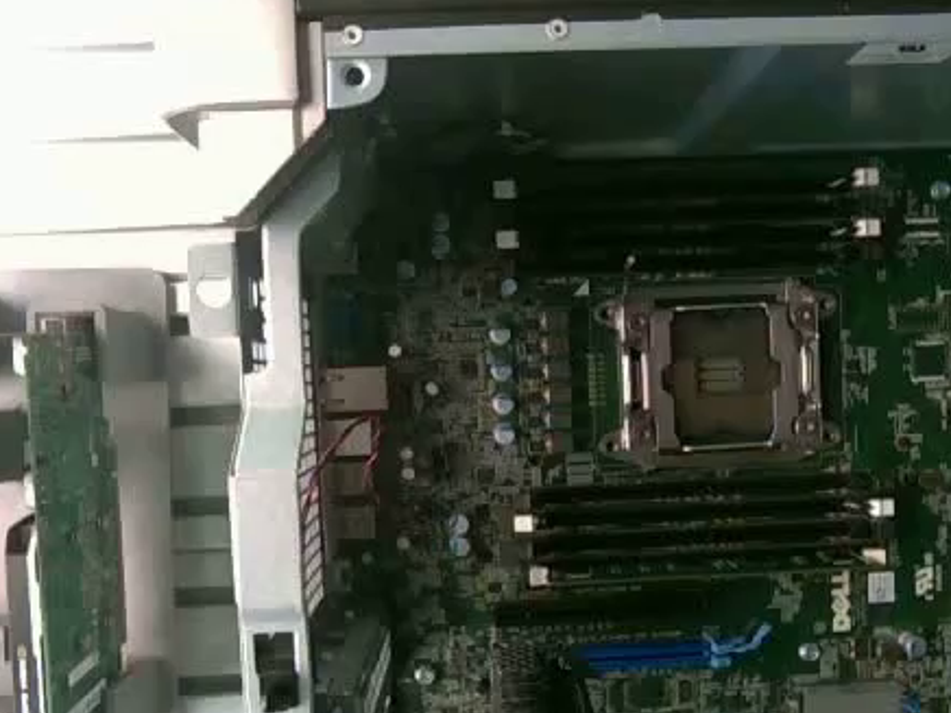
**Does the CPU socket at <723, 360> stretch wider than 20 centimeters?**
No

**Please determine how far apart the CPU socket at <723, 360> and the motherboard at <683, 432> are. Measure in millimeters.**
34 millimeters

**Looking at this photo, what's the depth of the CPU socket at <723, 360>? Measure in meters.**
0.359 meters

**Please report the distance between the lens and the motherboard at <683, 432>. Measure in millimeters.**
359 millimeters

